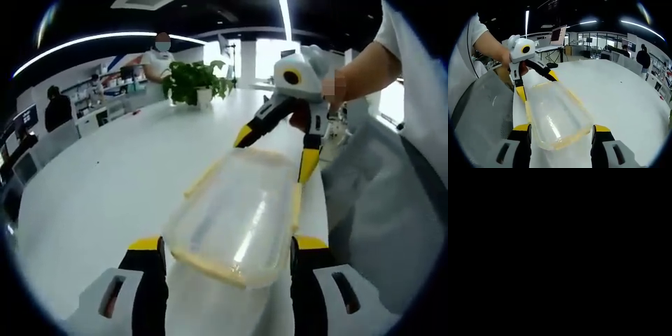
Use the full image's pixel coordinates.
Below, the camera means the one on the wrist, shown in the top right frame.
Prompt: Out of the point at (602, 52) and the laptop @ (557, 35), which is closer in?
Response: The laptop @ (557, 35).

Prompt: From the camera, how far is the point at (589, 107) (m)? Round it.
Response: 0.2 m.

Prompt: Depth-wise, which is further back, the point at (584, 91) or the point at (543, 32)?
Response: The point at (543, 32).

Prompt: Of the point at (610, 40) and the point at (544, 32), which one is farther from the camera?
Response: The point at (544, 32).

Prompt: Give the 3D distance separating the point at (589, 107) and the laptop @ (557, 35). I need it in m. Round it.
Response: 0.8 m.

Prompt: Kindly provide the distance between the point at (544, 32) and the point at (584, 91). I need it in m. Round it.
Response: 6.4 m.

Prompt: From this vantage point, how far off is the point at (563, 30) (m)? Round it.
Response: 0.6 m.

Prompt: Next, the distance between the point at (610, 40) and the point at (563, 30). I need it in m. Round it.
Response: 5.7 m.

